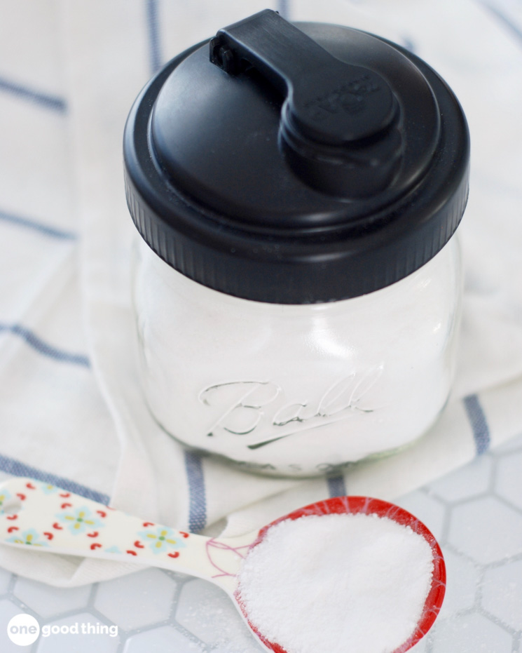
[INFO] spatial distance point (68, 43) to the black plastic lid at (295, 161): 0.192 m
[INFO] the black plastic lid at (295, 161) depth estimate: 0.322 m
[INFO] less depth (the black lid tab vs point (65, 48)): The black lid tab
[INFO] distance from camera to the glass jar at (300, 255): 0.317 m
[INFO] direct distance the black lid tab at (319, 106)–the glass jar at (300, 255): 0.040 m
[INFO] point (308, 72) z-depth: 0.328 m
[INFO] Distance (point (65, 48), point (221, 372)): 0.185 m
